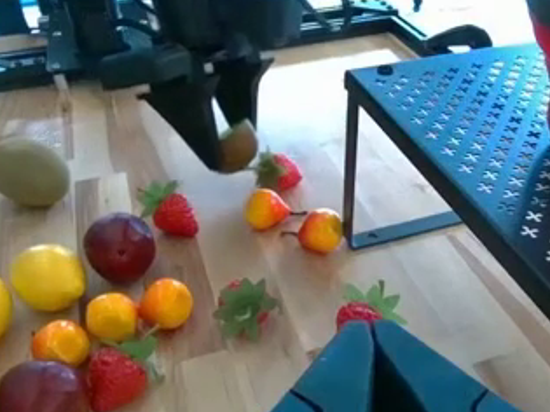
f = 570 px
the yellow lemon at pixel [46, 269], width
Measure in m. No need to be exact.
The yellow lemon at pixel [46, 269]: about 0.05 metres.
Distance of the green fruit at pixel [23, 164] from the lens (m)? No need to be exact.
Around 0.45 metres.
